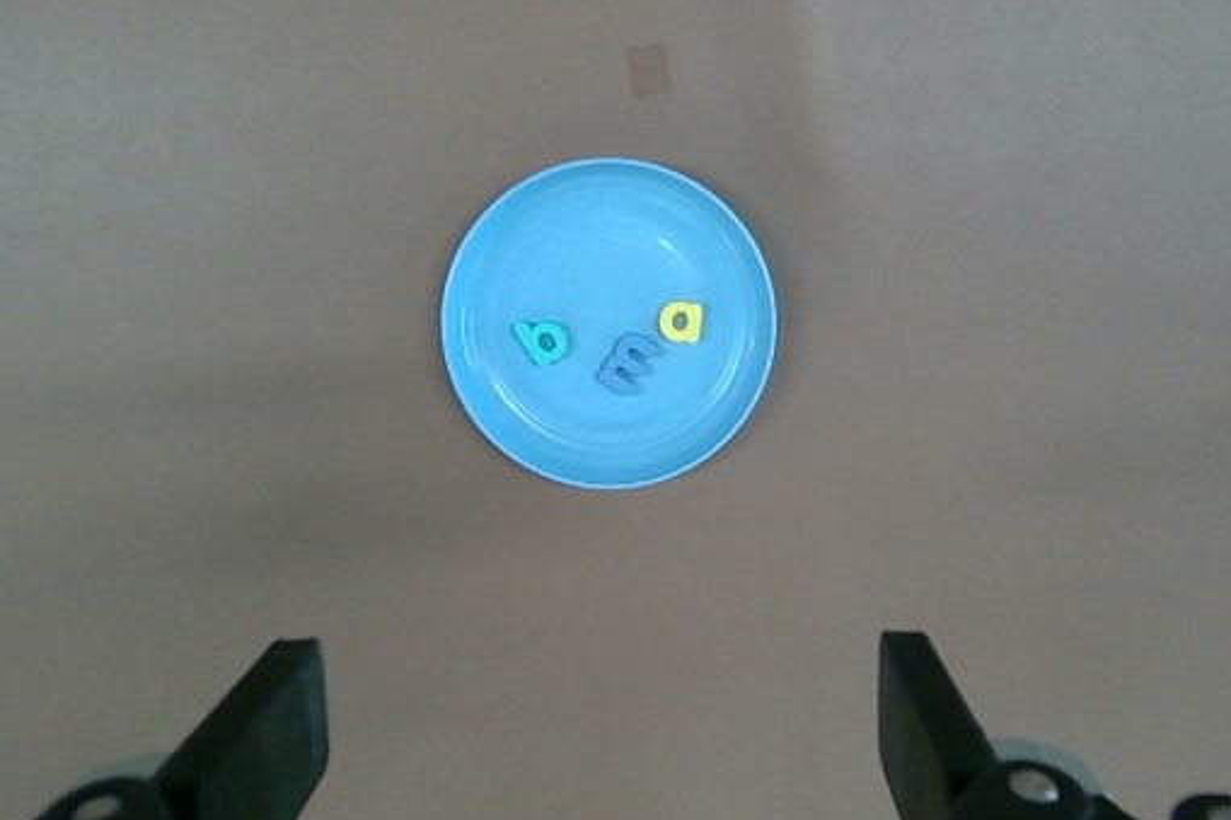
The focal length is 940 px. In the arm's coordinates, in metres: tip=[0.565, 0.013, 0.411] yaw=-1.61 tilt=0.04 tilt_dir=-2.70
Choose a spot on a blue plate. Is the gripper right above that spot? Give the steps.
Blue plate: pixel (605, 293)
Where the gripper would land: (637, 319)
Error right in the picture ≈ -0.019 m
Error up in the picture ≈ 0.016 m
Picture right, in the arm's axes = (cos(yaw), sin(yaw)) = (cos(-1.61), sin(-1.61)) = (-0.039, -0.999)
Picture up, in the arm's axes = (-sin(yaw), cos(yaw)) = (0.999, -0.039)
Move = error right × picture right + error up × picture up = -0.019 × (-0.039, -0.999) + 0.016 × (0.999, -0.039) = (0.017, 0.018) m
Target = tip + move = (0.565, 0.013) + (0.017, 0.018) = (0.582, 0.031) m
Distance to move = √(0.017² + 0.018²) = 0.025 m
Lined up (within 0.02 m)? 0.025 ≥ 0.02, so no
